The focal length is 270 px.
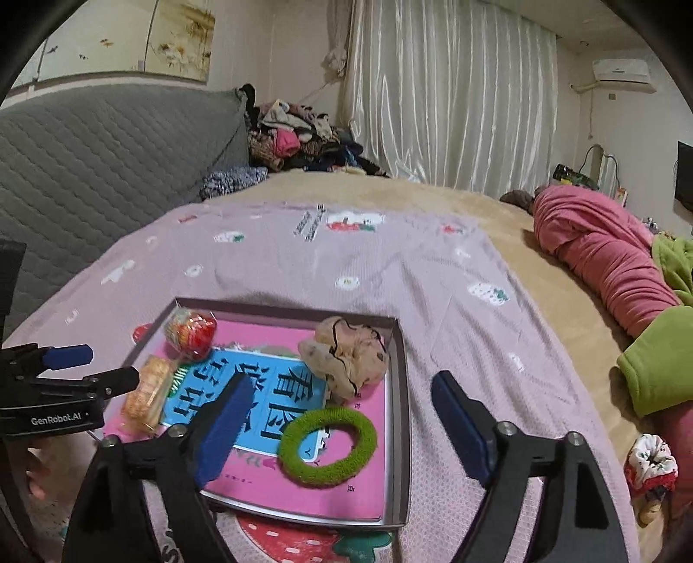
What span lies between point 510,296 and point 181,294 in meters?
0.556

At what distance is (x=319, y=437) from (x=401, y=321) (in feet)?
0.607

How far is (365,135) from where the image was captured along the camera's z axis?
6.571 feet

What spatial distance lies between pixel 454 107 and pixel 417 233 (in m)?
2.149

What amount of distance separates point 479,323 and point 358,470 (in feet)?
0.857

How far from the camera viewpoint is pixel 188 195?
91.7 centimetres

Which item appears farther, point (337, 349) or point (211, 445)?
point (337, 349)

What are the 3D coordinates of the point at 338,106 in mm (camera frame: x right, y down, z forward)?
(-53, -1815, 1968)

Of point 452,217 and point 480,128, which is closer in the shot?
point 452,217

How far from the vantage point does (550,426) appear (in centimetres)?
20.0

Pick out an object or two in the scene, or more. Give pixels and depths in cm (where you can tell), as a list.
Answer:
- egg (191, 334): 25.3 cm
- green ring (327, 446)
- red-and-white scrunchie (652, 466)

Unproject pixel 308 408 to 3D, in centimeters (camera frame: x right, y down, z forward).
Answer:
(-3.4, 10.1, 24.0)

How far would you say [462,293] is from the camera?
1.309 feet

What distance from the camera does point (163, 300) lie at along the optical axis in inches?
14.00

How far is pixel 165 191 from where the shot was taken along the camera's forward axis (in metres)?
0.779

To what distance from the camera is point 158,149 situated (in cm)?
69.1

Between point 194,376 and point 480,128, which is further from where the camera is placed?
point 480,128

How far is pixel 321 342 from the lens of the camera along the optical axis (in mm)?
255
